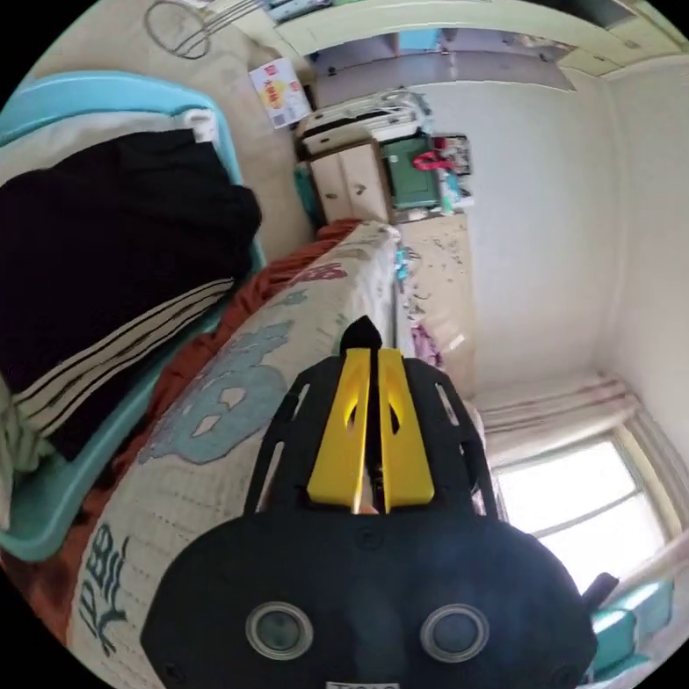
Work out whether the surface at (531,316) or the surface at (312,219) is the more distant one.
[a] the surface at (531,316)
[b] the surface at (312,219)
a
Work out whether the surface at (300,177) or the surface at (505,242) is the more distant one.
[a] the surface at (505,242)
[b] the surface at (300,177)
a
Work out whether the surface at (532,427) or the surface at (507,164) is the more distant one.
[a] the surface at (507,164)
[b] the surface at (532,427)
b
What distance separates the surface at (192,294) from the camera?
[a] 2.0 feet
[b] 1.1 feet
[c] 0.3 feet
[d] 0.6 feet
b
how far is it the surface at (507,164) to the surface at (505,242)
[a] 0.5 feet
[b] 1.5 feet
[c] 0.9 feet
[d] 2.5 feet
d
